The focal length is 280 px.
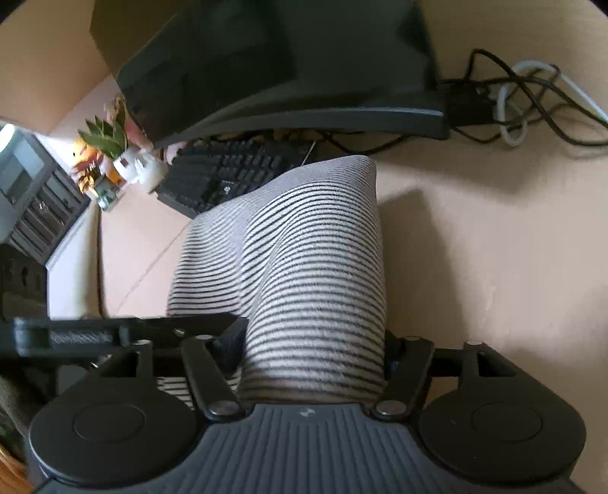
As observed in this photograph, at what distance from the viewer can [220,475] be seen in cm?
3.6

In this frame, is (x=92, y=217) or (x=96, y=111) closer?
(x=92, y=217)

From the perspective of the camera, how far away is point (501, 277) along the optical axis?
158 millimetres

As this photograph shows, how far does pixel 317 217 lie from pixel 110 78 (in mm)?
1806

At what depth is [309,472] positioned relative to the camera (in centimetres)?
3.8

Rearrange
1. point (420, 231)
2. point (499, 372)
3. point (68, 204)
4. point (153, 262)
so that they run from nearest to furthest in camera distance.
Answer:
point (499, 372) → point (420, 231) → point (153, 262) → point (68, 204)

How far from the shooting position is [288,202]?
142mm

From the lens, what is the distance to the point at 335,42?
0.421 feet

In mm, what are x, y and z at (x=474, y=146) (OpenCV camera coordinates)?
(171, -114, 237)

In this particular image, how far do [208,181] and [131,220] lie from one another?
393 millimetres

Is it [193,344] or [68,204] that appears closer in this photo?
[193,344]

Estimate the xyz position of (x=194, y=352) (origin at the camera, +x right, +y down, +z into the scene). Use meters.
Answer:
(-0.035, 0.030, 0.082)

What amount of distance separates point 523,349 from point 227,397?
0.522 feet

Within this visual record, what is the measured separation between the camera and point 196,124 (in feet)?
1.137

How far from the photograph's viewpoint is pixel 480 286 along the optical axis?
163mm

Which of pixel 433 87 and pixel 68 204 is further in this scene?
pixel 68 204

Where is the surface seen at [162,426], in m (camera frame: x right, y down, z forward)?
(-0.029, 0.034, 0.045)

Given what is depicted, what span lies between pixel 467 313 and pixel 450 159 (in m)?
0.163

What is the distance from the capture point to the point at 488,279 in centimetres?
16.2

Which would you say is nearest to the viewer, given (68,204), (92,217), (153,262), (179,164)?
(153,262)

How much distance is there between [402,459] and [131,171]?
119.4 cm

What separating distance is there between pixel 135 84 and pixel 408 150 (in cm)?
48.7

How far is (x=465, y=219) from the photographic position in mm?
198
